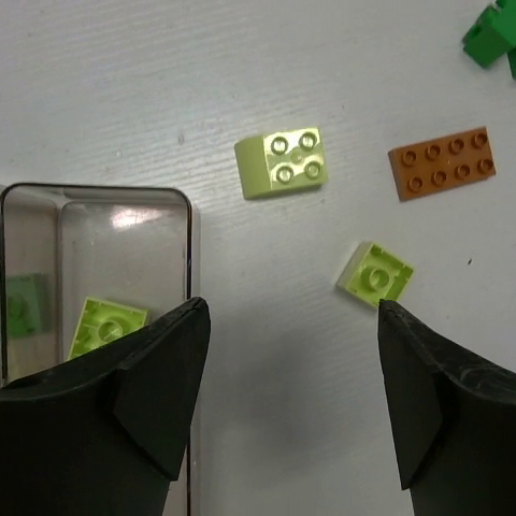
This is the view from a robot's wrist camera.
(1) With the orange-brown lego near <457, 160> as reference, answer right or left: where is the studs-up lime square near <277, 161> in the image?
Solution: left
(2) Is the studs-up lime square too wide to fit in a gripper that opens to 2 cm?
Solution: yes
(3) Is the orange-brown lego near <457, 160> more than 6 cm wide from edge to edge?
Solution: no
